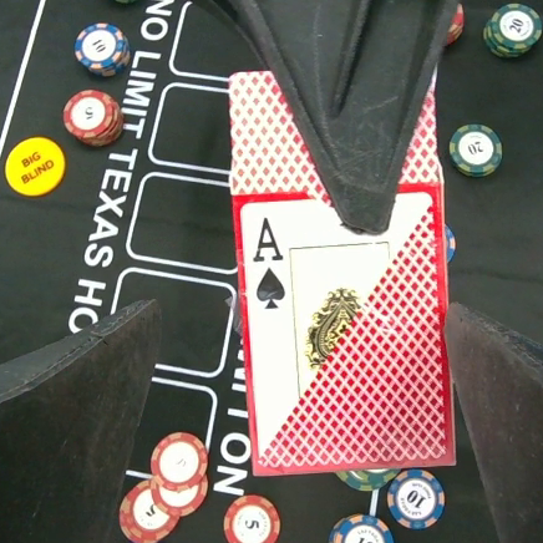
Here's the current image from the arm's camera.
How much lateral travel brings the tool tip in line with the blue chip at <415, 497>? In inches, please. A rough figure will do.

Right: 3 in

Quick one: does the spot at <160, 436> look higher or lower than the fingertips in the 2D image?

Lower

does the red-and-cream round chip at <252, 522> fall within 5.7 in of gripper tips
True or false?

False

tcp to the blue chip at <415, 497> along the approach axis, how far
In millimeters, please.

7 mm

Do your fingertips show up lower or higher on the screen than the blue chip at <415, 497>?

Higher

